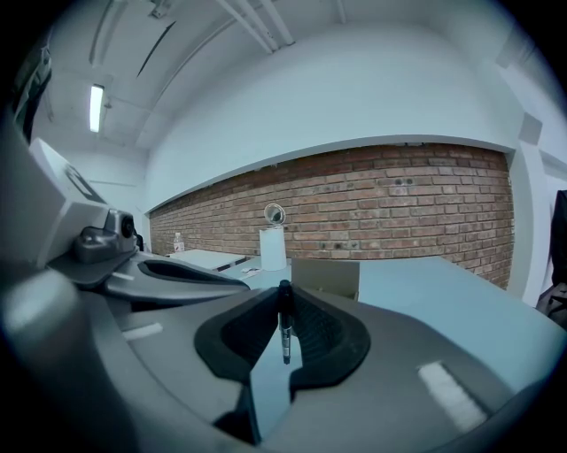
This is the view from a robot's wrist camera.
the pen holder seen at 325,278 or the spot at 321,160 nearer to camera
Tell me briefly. Going with the pen holder seen at 325,278.
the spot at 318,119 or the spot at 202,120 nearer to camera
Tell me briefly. Going with the spot at 318,119.
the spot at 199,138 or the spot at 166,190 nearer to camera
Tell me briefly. Going with the spot at 199,138.
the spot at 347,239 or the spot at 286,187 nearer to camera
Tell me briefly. Going with the spot at 347,239.
